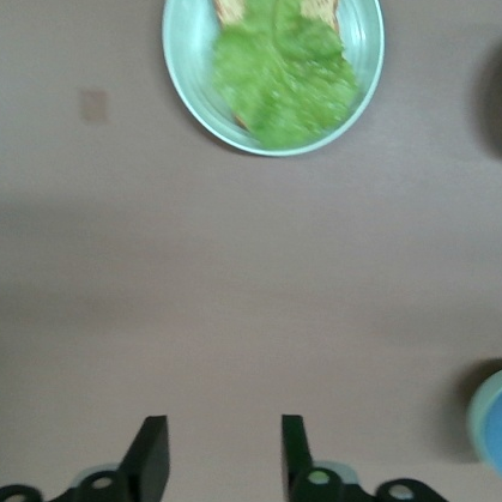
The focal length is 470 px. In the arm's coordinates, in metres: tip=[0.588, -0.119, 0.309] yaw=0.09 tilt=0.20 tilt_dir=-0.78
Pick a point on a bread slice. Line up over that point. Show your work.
Bread slice: pixel (318, 1)
Going straight down, the gripper lands at: (203, 254)
Offset right in the image ≈ 0.108 m
Offset up in the image ≈ 0.227 m
Image right, in the arm's axes = (cos(yaw), sin(yaw)) = (cos(0.09), sin(0.09)) = (0.996, 0.090)
Image up, in the arm's axes = (-sin(yaw), cos(yaw)) = (-0.090, 0.996)
Move = offset right · image right + offset up · image up = 0.108 · (0.996, 0.090) + 0.227 · (-0.090, 0.996) = (0.087, 0.236) m
Goal = tip + move = (0.588, -0.119) + (0.087, 0.236) = (0.675, 0.117) m
Length of the move = √(0.087² + 0.236²) = 0.252 m
Lined up already (within 0.02 m)? 0.252 ≥ 0.02, so no
